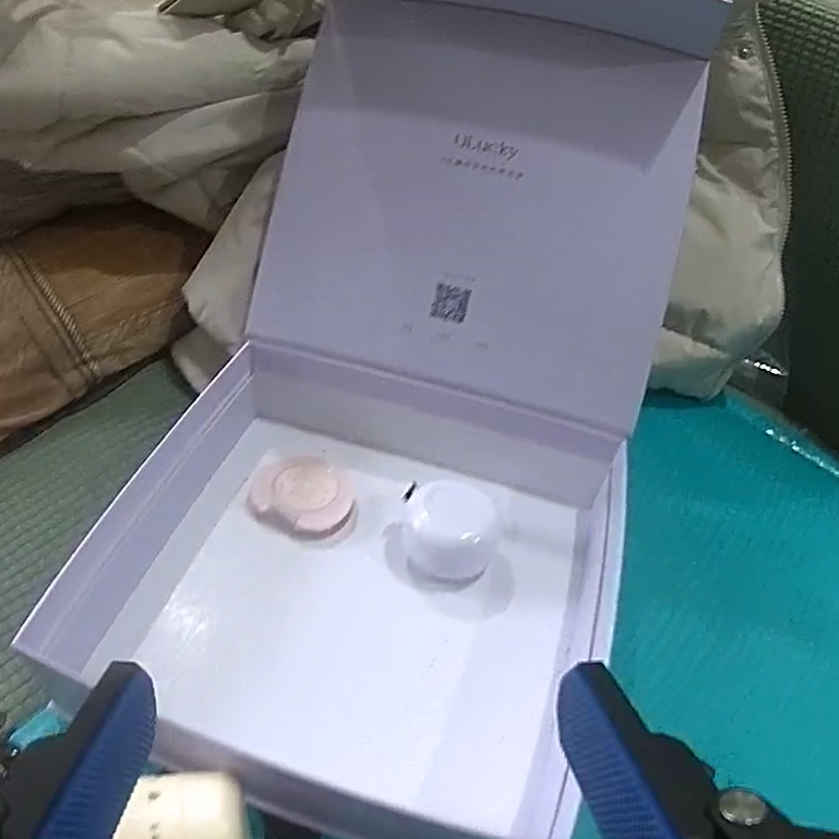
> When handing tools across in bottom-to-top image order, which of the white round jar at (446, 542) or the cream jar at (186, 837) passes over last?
The white round jar.
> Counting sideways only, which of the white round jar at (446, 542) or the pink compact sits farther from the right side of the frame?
The pink compact.
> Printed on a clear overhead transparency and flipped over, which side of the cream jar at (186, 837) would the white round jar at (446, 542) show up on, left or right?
Left.
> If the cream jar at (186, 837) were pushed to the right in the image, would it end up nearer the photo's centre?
Yes.
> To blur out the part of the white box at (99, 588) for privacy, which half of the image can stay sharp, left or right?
Right.
